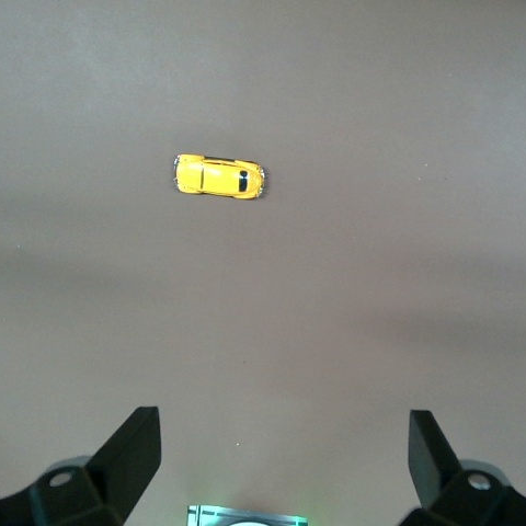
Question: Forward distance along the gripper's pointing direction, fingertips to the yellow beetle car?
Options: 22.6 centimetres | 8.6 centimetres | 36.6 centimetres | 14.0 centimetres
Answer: 36.6 centimetres

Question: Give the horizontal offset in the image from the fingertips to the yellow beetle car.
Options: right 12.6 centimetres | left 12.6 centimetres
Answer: left 12.6 centimetres

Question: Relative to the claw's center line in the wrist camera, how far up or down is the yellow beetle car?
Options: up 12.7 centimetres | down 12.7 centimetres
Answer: up 12.7 centimetres

